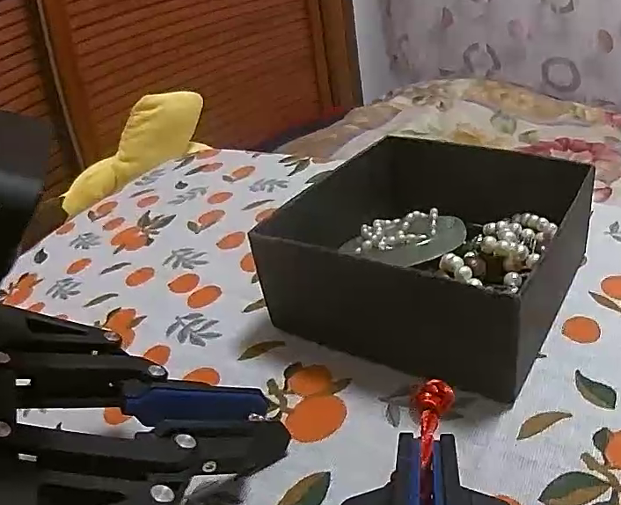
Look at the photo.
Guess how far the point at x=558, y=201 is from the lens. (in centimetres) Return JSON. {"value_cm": 26.9}
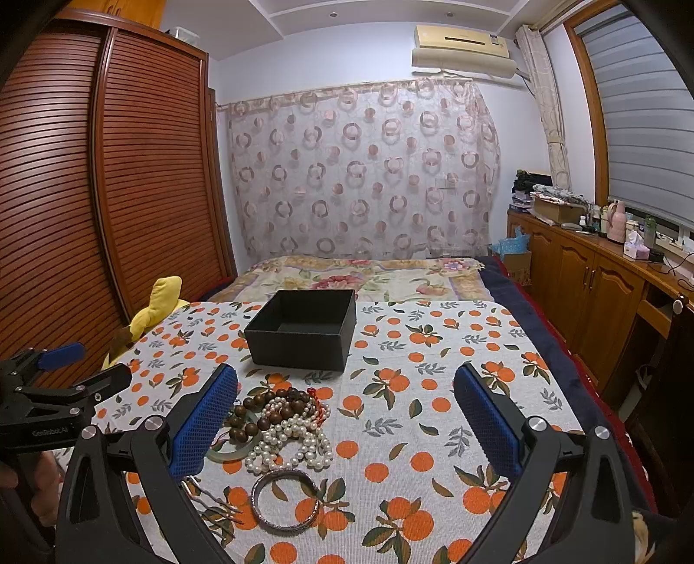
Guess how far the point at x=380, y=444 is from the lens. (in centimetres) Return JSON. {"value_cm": 22.2}
